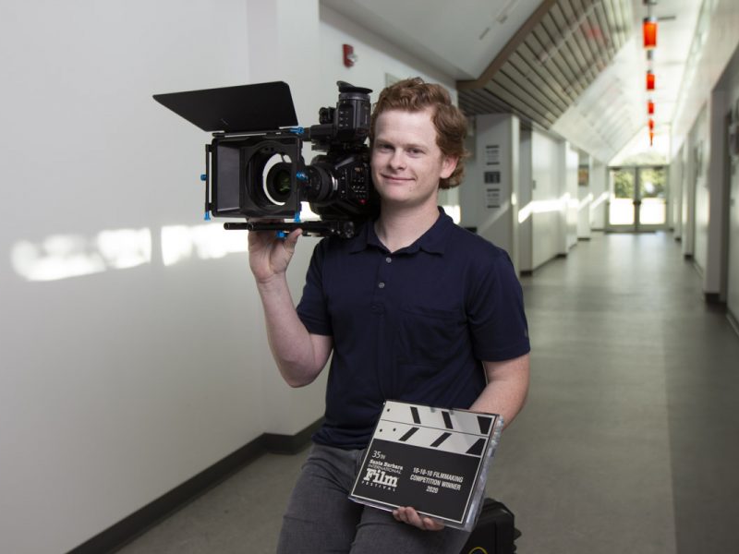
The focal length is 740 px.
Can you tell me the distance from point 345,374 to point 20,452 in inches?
53.9

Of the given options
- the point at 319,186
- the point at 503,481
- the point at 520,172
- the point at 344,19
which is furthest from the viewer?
the point at 520,172

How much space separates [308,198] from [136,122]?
1.68 m

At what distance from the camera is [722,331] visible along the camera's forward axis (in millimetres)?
7136

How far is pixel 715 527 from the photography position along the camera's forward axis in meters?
2.99

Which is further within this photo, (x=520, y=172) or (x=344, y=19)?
(x=520, y=172)

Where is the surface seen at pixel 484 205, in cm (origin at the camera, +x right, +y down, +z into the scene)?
(175, -109, 1130)

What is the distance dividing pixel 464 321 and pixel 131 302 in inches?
69.8

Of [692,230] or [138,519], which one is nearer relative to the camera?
[138,519]

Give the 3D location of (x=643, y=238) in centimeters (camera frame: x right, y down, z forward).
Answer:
(834, -117, 2258)

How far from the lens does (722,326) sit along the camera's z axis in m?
7.38

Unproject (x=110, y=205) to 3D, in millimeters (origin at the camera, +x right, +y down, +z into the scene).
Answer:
(-994, -275, 2851)

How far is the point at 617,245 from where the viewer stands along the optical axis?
19960 mm

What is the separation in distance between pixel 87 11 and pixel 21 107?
50 cm

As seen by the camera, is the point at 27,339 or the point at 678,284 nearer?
the point at 27,339

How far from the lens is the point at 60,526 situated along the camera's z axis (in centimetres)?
261

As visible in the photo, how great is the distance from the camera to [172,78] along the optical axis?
3.20m

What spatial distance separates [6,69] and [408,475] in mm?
1868

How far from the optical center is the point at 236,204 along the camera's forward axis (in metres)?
1.66

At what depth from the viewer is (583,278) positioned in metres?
12.0

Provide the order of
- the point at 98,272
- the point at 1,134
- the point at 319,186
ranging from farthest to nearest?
the point at 98,272 > the point at 1,134 > the point at 319,186

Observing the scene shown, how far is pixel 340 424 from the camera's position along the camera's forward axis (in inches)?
68.3

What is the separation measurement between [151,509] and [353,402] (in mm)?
1779
